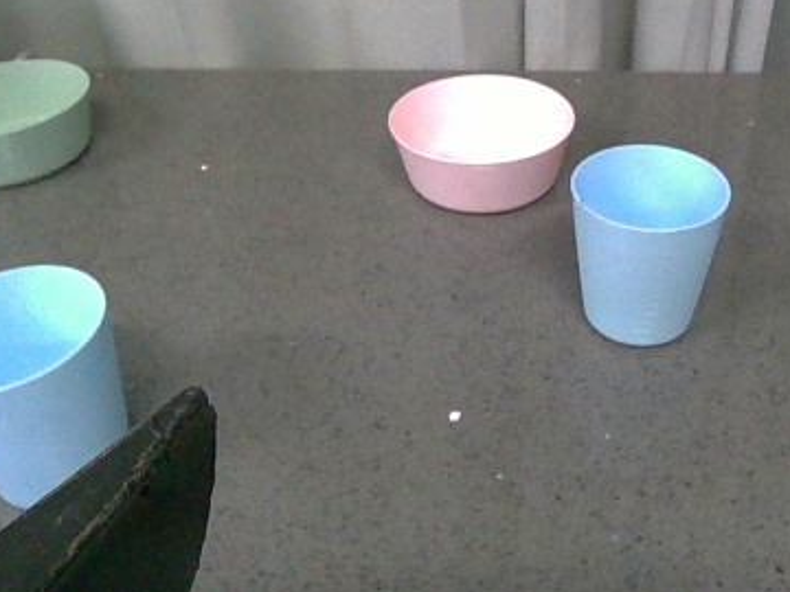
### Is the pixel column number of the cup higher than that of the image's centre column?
yes

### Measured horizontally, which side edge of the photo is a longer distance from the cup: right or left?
left

